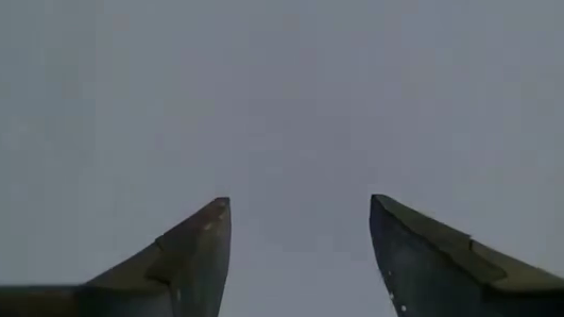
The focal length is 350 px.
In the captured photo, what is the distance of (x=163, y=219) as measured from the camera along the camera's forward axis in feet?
0.815

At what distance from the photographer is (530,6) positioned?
0.637 feet

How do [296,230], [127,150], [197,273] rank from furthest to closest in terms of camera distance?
[127,150] → [296,230] → [197,273]

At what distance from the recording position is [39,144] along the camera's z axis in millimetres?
283

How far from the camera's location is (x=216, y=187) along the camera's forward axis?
0.782ft

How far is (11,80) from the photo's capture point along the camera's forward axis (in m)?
0.295

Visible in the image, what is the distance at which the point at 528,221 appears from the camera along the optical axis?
0.191 m

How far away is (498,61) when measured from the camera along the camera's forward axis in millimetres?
197

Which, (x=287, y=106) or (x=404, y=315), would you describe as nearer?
(x=404, y=315)

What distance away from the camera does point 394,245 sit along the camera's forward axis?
0.090 m

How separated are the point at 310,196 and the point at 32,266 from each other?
24.3 centimetres

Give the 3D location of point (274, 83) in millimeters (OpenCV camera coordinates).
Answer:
(-5, -50, 231)

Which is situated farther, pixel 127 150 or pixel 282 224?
pixel 127 150

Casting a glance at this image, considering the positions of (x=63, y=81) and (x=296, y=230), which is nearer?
(x=296, y=230)

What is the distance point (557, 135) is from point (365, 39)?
0.378 feet

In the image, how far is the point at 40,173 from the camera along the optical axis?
0.922 ft

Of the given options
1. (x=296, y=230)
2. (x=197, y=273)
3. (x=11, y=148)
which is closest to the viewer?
(x=197, y=273)

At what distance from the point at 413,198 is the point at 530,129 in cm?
7.1

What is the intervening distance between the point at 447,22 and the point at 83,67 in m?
0.268

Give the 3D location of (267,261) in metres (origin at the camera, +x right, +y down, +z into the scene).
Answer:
(-0.010, 0.067, 0.227)

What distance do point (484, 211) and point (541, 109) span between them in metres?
0.062

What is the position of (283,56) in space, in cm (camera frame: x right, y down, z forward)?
(0.0, -6.7, 23.0)

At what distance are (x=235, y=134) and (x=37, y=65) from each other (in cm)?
19.7
